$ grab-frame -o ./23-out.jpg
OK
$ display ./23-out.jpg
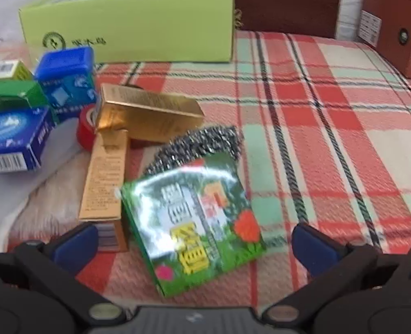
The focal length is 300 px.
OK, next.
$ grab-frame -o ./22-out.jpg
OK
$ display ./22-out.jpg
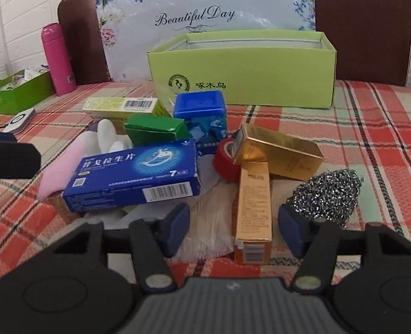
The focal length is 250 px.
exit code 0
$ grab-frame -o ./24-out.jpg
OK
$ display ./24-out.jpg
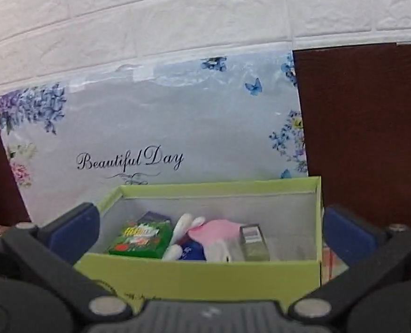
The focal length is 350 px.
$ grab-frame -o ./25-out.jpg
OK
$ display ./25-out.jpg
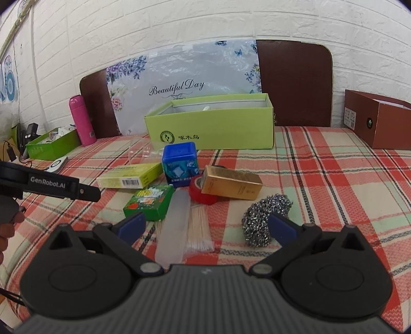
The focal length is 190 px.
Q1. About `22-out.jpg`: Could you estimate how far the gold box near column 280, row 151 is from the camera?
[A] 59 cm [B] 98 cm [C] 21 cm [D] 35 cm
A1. C

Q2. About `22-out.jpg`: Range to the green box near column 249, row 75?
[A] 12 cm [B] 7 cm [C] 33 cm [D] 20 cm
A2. C

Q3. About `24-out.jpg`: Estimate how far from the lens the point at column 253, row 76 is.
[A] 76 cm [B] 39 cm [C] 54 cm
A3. B

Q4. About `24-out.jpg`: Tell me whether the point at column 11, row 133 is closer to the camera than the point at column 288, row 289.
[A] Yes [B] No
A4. B

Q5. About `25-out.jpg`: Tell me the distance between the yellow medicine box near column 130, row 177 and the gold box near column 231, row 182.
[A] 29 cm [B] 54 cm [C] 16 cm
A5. C

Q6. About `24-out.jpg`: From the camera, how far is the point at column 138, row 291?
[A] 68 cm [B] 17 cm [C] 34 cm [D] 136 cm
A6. C

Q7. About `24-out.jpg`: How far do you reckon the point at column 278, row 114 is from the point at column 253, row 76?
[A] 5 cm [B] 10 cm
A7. A

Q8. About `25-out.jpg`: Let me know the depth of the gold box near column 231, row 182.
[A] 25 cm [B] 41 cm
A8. A

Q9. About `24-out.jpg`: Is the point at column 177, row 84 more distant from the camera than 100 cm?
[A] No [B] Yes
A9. A

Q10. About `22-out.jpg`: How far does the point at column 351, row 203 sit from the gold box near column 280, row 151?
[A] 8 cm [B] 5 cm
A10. A

